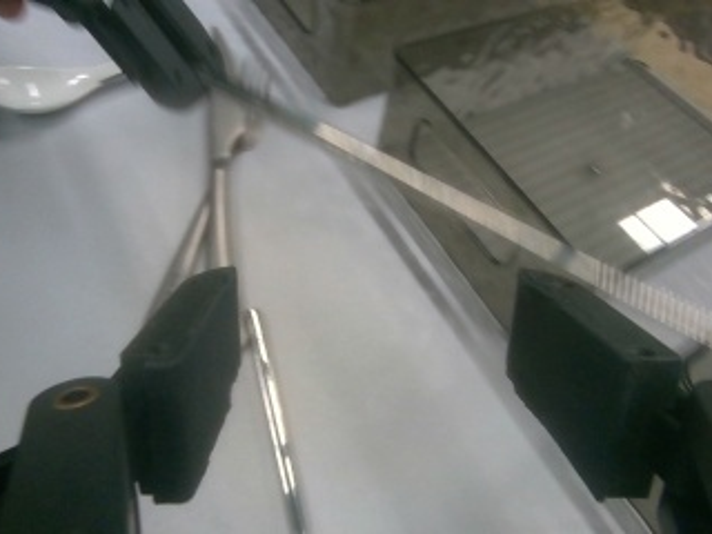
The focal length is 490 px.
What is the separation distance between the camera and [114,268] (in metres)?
0.246

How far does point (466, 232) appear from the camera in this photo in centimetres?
25.3

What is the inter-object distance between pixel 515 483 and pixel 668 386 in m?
0.174

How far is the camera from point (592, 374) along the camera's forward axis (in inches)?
3.01

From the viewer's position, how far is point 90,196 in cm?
26.6

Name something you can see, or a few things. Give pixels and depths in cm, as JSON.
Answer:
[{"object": "white spoon", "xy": [38, 85], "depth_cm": 29.6}]

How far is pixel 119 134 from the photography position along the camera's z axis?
0.292 meters

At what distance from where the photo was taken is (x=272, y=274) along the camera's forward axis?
257 millimetres

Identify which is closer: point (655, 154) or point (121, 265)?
point (121, 265)

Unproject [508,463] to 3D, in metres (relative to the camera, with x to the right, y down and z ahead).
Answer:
(0.069, 0.090, 0.225)

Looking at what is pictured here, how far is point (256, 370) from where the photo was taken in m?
0.230

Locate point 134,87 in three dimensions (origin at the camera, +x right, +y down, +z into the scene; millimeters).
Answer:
(-148, -119, 313)

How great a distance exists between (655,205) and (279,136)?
0.804 ft

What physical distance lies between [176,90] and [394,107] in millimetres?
134

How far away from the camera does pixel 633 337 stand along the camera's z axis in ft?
0.246

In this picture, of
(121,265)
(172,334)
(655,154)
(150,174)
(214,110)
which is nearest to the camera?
(172,334)

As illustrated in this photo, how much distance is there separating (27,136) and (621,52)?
424 mm

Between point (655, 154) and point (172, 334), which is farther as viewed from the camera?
point (655, 154)
